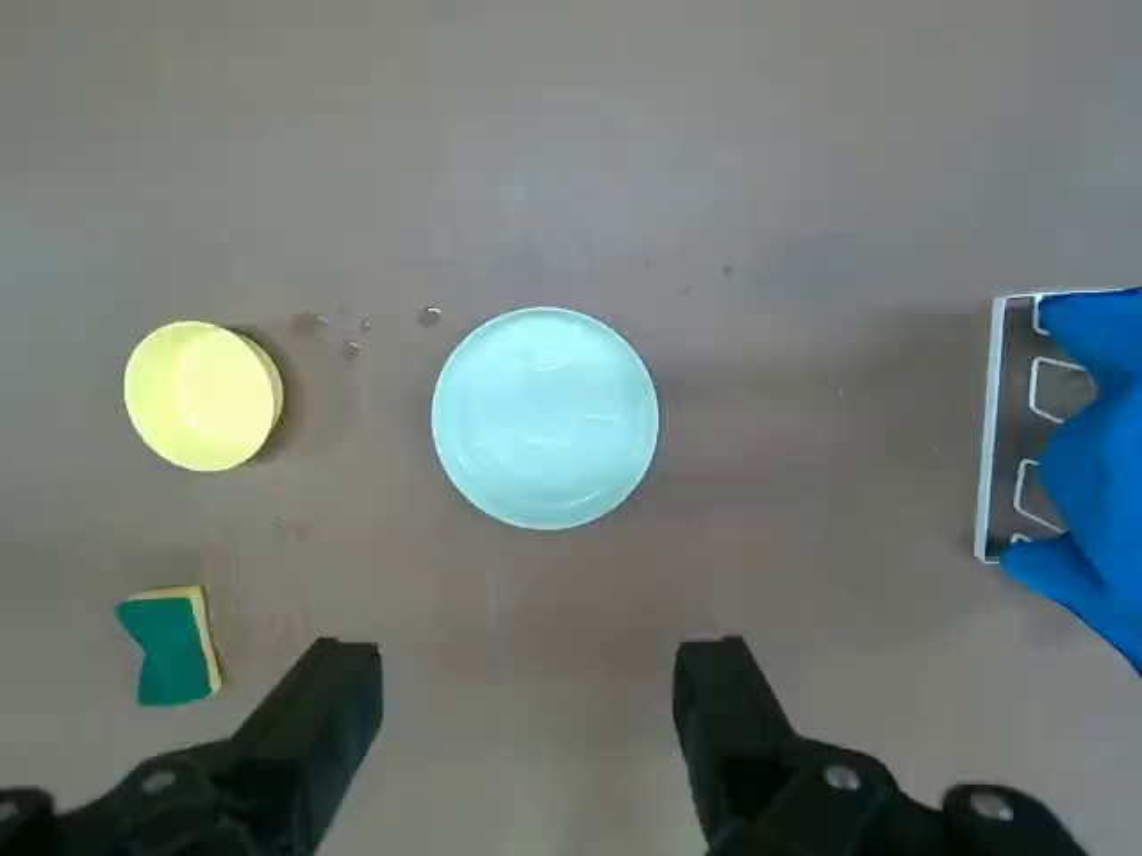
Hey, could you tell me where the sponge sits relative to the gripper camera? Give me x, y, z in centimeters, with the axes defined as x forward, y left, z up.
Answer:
60.8, 36.5, -16.4
